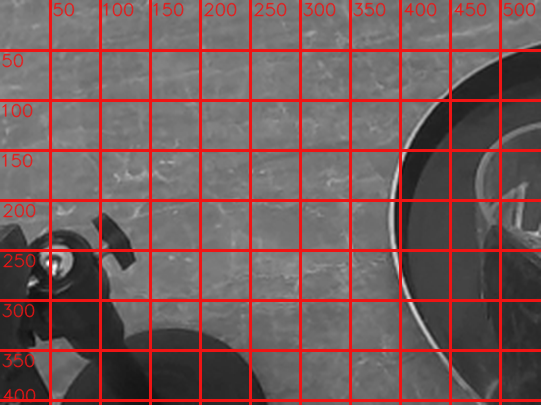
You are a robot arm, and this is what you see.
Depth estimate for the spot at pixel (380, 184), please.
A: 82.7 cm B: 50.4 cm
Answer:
B
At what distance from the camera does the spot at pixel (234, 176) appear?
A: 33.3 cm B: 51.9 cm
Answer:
B
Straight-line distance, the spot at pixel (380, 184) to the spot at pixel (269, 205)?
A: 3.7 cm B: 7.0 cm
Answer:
B
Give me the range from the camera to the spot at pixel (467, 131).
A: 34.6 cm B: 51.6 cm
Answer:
B
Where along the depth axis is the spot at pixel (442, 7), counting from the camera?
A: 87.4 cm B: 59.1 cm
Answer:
B
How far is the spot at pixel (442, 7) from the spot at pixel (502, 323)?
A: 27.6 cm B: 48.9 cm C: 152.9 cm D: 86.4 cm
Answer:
B
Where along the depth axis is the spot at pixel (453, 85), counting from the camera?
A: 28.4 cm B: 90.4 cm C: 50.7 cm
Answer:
C
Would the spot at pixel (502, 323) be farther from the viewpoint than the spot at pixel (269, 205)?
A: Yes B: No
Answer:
B
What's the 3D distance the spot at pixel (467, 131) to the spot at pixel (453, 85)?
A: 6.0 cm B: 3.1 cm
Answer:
B
